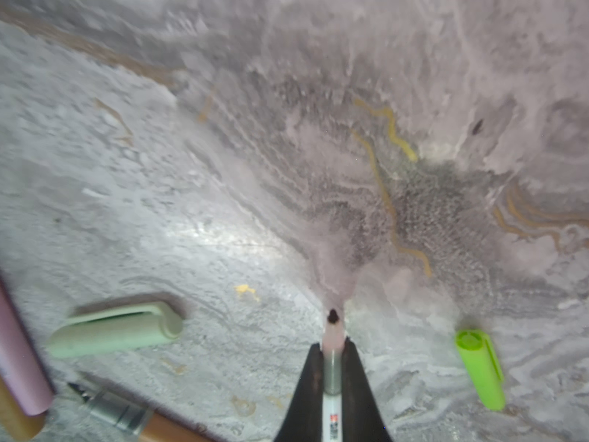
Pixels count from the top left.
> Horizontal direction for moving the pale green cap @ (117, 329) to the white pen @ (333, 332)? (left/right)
right
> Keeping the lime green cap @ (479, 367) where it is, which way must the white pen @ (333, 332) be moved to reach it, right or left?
right
